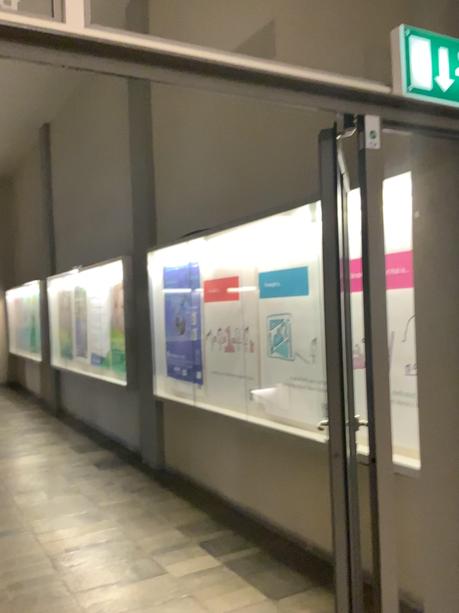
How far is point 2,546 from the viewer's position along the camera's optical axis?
407 cm

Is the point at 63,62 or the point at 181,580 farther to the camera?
the point at 181,580

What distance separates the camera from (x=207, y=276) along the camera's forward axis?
16.3 feet

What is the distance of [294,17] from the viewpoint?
3.86 meters

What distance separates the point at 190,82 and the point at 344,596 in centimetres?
154

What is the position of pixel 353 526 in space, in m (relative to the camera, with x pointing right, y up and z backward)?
(0.37, -0.67, -1.81)

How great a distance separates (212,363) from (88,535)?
1.58 metres

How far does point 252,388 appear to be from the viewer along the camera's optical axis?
4400mm

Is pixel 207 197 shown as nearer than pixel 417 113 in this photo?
No

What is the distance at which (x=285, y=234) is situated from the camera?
395cm

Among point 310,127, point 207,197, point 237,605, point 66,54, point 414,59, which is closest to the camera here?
point 66,54

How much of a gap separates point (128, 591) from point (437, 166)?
9.05 ft

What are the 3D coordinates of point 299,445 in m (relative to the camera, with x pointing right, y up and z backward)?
(0.45, -0.89, -3.87)

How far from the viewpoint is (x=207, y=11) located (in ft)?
16.4

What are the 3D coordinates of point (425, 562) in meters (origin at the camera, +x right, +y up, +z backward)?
(0.73, -0.96, -2.23)

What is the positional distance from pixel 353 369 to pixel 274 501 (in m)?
2.19

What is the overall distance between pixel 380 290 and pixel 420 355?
67 cm

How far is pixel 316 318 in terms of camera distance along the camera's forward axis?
3.68 m

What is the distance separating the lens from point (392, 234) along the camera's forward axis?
2.92 meters

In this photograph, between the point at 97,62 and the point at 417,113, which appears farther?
the point at 417,113

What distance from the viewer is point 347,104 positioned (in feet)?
5.57

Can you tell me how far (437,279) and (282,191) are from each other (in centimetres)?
199

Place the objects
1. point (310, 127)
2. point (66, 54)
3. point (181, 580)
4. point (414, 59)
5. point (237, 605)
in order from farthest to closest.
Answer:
point (310, 127)
point (181, 580)
point (237, 605)
point (414, 59)
point (66, 54)
